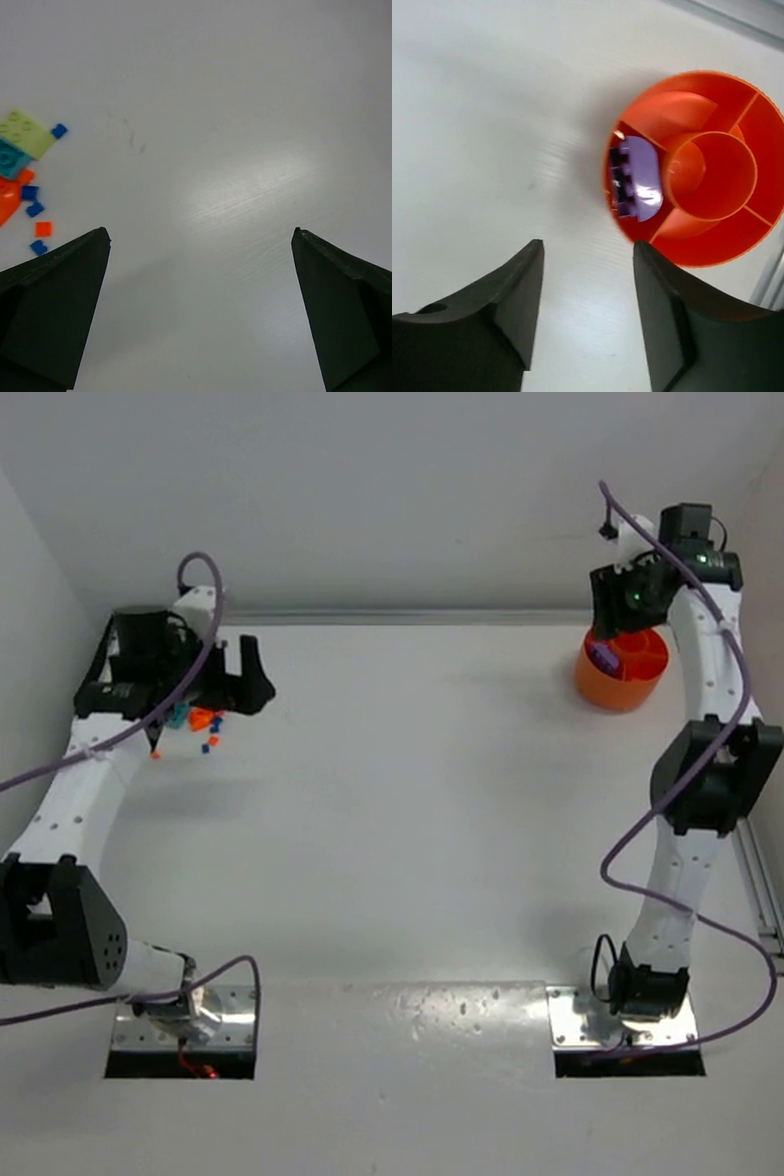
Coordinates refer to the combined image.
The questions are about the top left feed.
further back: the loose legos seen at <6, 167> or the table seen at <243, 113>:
the table
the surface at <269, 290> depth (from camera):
374mm
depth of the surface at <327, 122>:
411mm
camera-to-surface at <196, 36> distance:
400mm
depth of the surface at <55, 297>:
103mm
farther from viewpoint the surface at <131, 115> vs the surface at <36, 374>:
the surface at <131, 115>
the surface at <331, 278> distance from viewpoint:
99mm
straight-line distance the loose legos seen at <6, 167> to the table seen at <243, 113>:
271mm
